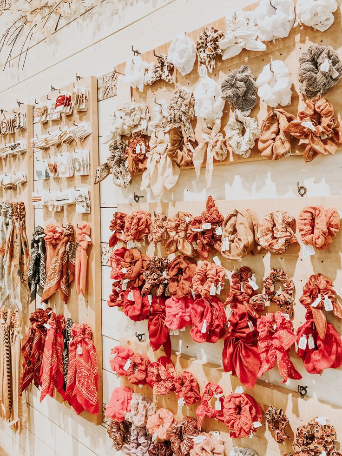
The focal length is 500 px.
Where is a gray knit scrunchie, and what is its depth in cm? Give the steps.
Position in the image: (240, 89)
Endpoints: (238, 68), (242, 111)
Apparent span = sqrt((242 - 238)^2 + (111 - 68)^2) = 43 px
Physical span ≈ 11.1 cm
Depth = focal length * physical span / apparent span = 500 * 11.1 / 43 = 129.1 cm
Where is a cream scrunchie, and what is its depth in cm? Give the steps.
Position in the image: (238, 134)
Endpoints: (240, 110), (243, 157)
Apparent span = sqrt((243 - 240)^2 + (157 - 110)^2) = 47 px
Physical span ≈ 12.1 cm
Depth = focal length * physical span / apparent span = 500 * 12.1 / 47 = 128.7 cm
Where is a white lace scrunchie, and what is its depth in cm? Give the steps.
Position in the image: (240, 35)
Endpoints: (233, 56), (247, 11)
Apparent span = sqrt((247 - 233)^2 + (56 - 11)^2) = 47 px
Physical span ≈ 12.2 cm
Depth = focal length * physical span / apparent span = 500 * 12.2 / 47 = 129.8 cm
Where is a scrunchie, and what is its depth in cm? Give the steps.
Position in the image: (276, 345)
Endpoints: (271, 313), (283, 382)
Apparent span = sqrt((283 - 271)^2 + (382 - 313)^2) = 70 px
Physical span ≈ 17.3 cm
Depth = focal length * physical span / apparent span = 500 * 17.3 / 70 = 123.6 cm
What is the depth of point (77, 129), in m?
1.768
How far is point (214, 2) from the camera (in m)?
1.385
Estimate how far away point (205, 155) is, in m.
1.393
